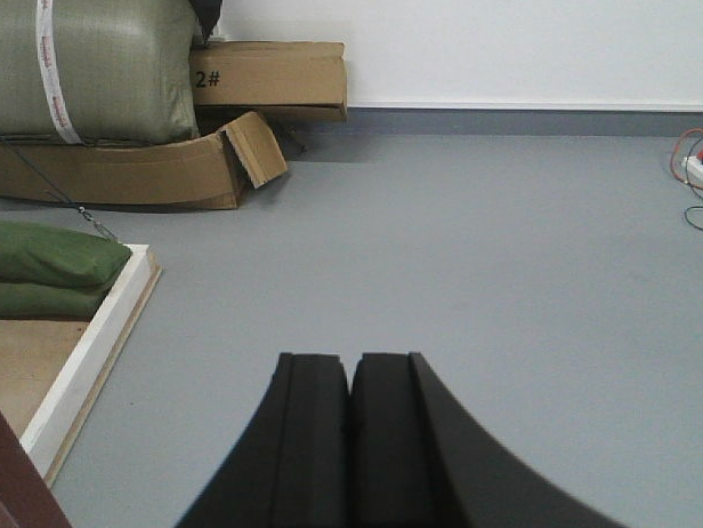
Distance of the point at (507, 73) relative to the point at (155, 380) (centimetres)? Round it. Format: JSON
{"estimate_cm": 161}

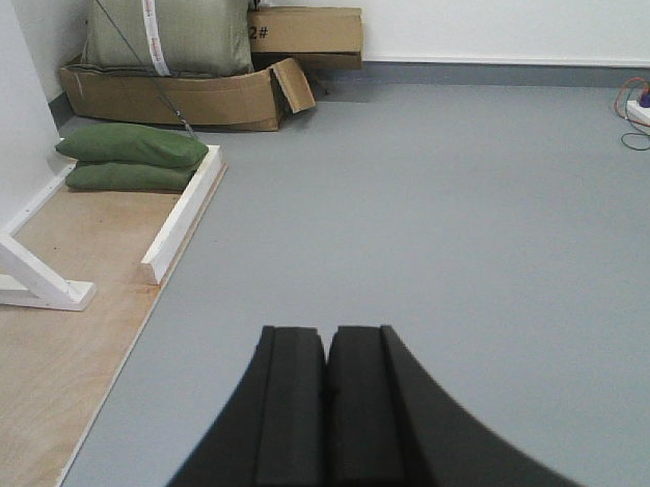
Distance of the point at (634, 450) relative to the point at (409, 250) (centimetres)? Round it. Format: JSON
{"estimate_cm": 74}

